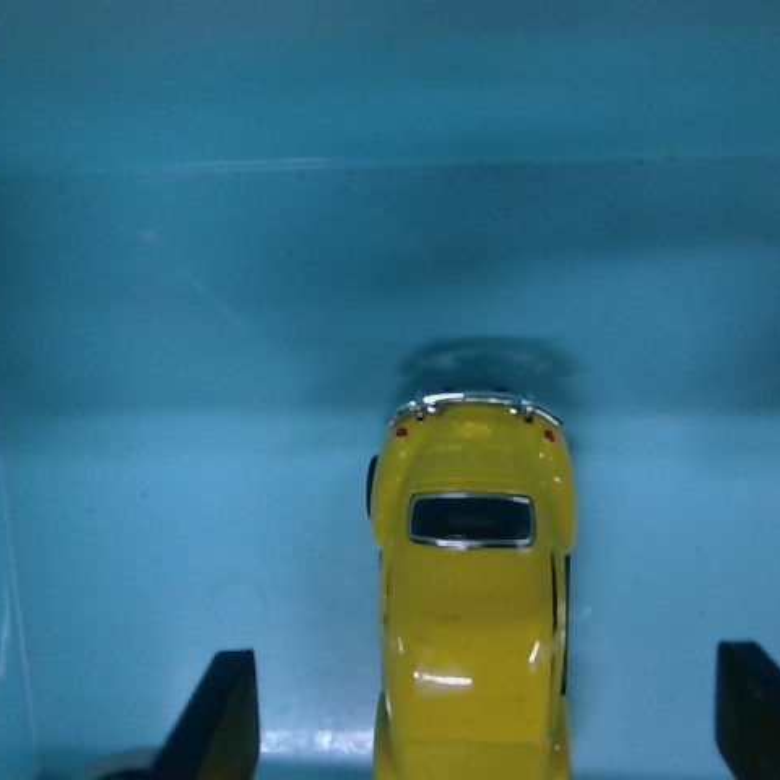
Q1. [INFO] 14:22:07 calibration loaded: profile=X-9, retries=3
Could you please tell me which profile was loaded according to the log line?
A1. The loaded profile was X-9.

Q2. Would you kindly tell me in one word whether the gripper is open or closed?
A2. Open

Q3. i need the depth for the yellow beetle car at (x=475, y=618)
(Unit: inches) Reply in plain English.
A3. It's roughly 6.3 inches from the lens.

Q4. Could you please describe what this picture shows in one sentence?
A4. A yellow toy car sits on a blue surface, with two dark gripper fingers visible at the lower edges of the picture.

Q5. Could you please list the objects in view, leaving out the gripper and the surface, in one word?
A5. Car

